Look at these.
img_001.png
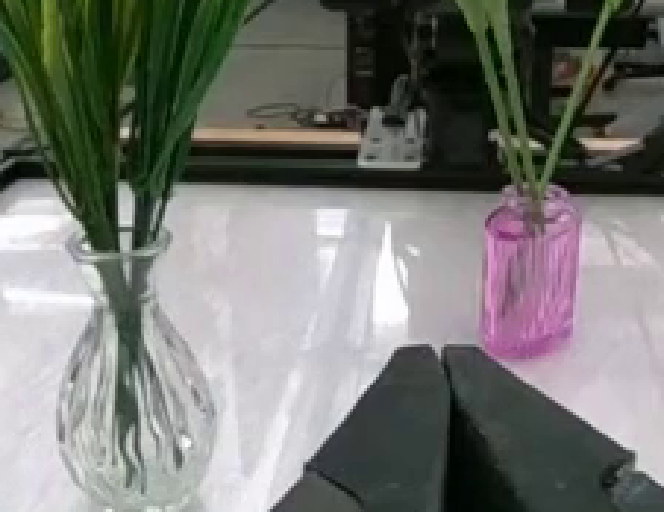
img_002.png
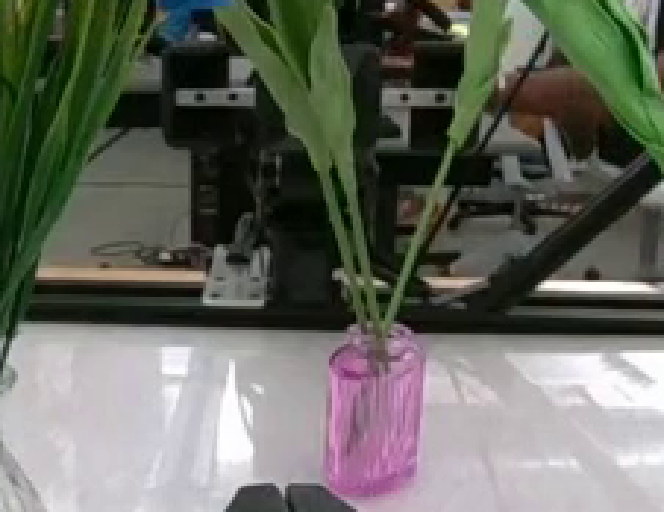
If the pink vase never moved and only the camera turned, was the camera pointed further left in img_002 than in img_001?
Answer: No
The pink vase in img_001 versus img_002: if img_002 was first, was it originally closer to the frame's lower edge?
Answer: Yes
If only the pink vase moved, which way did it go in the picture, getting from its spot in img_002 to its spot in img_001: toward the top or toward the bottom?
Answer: Toward the top
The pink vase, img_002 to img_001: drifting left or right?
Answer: Right
